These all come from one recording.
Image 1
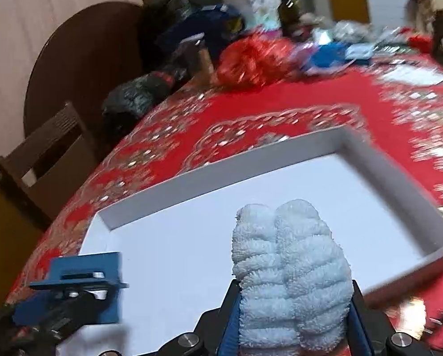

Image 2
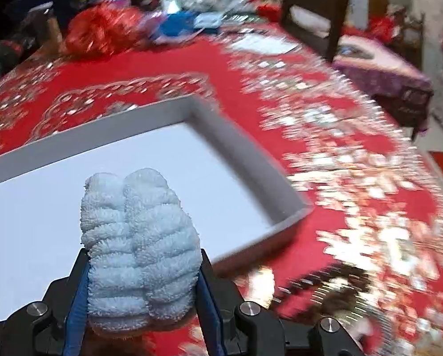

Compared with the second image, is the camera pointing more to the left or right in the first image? Left.
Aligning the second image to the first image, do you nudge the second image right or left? Right.
